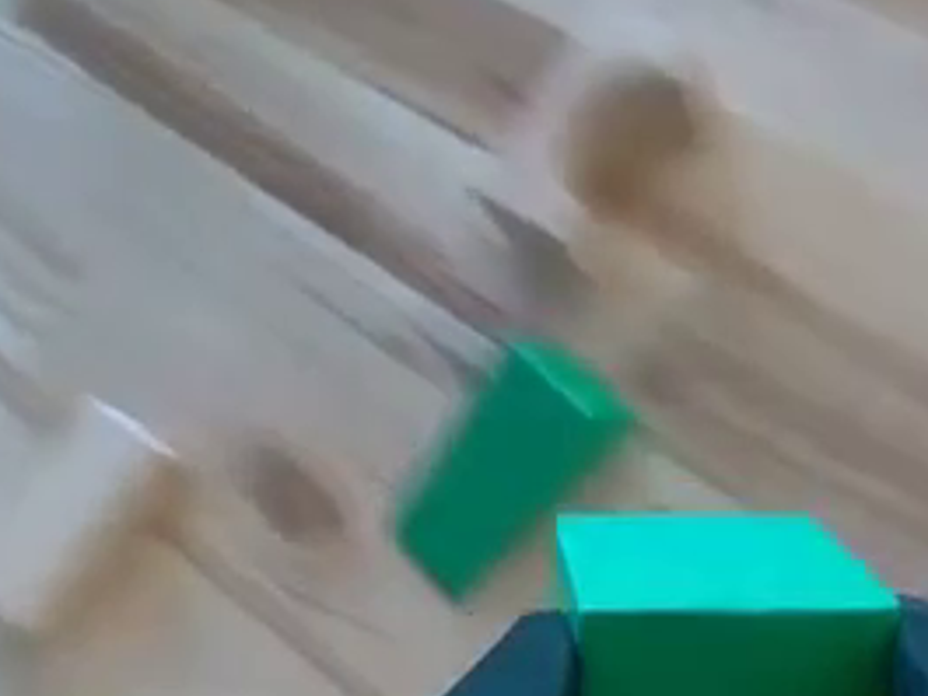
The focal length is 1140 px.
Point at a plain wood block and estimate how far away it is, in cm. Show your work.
Pixel: (106, 473)
Edges: (6, 621), (138, 423)
Apparent size = √((138 − 6)² + (621 − 423)²) = 238 px
Real size ≈ 6.3 cm
Depth = focal length × real size ÷ apparent size = 1140 × 6.3 ÷ 238 = 30.2 cm
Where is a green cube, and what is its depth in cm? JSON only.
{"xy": [730, 606], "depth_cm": 10.0}
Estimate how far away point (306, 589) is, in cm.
29.8
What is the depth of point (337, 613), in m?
0.293
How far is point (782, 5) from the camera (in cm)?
31.3
